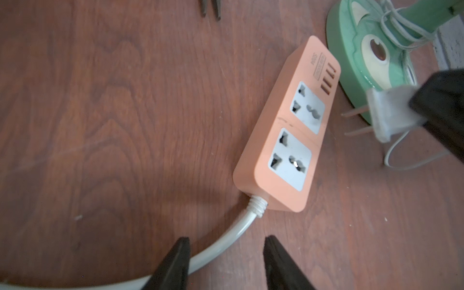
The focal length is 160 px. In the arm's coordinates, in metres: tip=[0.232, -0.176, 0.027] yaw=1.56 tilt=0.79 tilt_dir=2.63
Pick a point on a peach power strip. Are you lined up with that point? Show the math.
Peach power strip: at (276, 166)
Spot straight below the gripper: (216, 229)
Offset right in the picture ~ 0.032 m
Offset up in the picture ~ 0.040 m
Picture right, in the arm's axes = (cos(yaw), sin(yaw)) = (cos(1.56), sin(1.56)) = (0.011, 1.000)
Picture up, in the arm's axes = (-sin(yaw), cos(yaw)) = (-1.000, 0.011)
Move = offset right * picture right + offset up * picture up = 0.032 * (0.011, 1.000) + 0.040 * (-1.000, 0.011) = (-0.040, 0.032) m
New position = tip + move = (0.232, -0.176) + (-0.040, 0.032) = (0.192, -0.144) m
Length of the move = sqrt((-0.040)**2 + 0.032**2) = 0.051 m
Lined up (within 0.02 m)? 0.051 >= 0.02, so no
